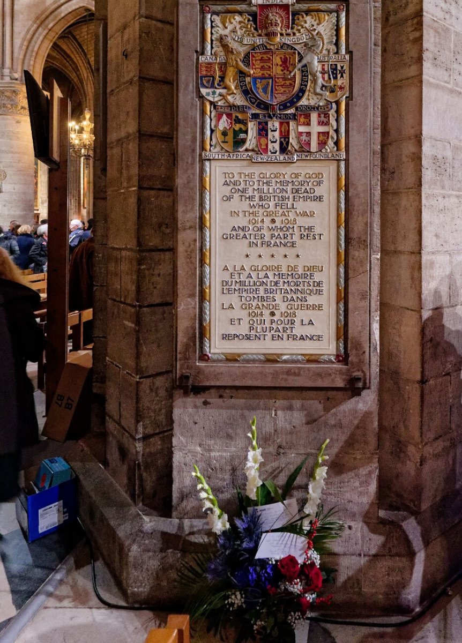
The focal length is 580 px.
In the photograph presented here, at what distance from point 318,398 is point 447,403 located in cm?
73

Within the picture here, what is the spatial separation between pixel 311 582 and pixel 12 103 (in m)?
13.8

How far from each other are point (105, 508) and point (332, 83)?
242cm

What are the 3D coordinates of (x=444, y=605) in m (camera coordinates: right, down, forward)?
(1.04, 1.39, 2.85)

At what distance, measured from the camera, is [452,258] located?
302 cm

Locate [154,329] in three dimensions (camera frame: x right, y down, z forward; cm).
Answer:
(-40, 4, 301)

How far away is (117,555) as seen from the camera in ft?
9.48

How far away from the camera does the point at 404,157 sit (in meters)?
2.88

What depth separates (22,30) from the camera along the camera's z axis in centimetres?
1316

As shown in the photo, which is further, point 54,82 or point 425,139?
point 54,82

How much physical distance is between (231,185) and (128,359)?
3.42 ft

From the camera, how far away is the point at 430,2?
282cm

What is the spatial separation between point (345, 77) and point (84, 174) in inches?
963

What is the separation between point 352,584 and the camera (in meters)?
2.78

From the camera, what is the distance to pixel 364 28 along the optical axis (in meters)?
2.71

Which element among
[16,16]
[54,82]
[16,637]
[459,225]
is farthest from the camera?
[16,16]

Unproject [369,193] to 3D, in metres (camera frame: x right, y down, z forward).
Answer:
(0.65, -0.61, 2.76)

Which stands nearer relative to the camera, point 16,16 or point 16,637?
point 16,637

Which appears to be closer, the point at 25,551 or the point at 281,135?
the point at 281,135

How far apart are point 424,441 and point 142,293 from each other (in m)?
1.60

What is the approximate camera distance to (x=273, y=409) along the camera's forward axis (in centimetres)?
287

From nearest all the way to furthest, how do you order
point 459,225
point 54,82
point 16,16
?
point 459,225
point 54,82
point 16,16

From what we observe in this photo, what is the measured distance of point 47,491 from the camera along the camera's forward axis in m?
3.38
